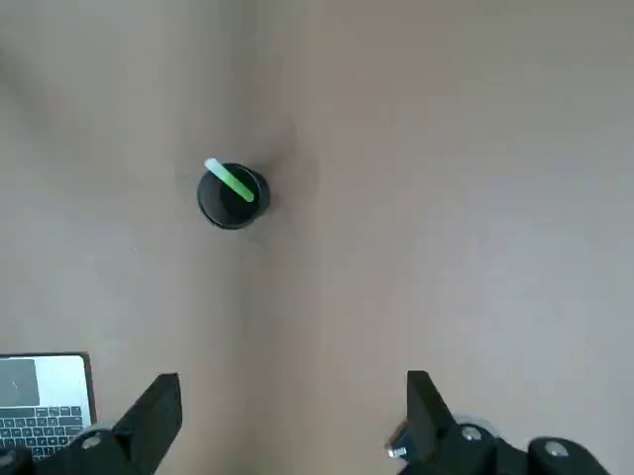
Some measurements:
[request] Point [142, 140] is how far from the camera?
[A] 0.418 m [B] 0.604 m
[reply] B
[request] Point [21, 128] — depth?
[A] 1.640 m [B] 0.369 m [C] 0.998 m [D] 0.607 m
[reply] D
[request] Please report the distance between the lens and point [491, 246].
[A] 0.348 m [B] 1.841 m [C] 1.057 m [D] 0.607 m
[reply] D
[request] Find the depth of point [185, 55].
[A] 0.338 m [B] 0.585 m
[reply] B
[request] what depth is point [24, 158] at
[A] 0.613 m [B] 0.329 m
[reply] A
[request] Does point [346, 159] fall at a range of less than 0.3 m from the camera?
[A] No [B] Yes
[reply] A
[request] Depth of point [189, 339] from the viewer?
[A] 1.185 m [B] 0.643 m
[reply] B
